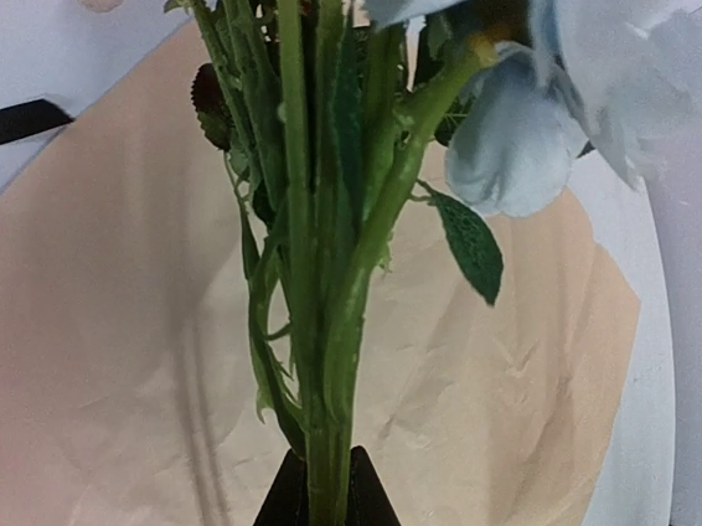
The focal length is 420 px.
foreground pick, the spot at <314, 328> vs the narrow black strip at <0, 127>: The spot at <314, 328>.
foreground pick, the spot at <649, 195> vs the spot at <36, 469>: The spot at <36, 469>.
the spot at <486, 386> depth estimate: 30.0 cm.
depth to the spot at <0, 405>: 16.2 cm.
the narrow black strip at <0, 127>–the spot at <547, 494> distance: 50.1 cm.
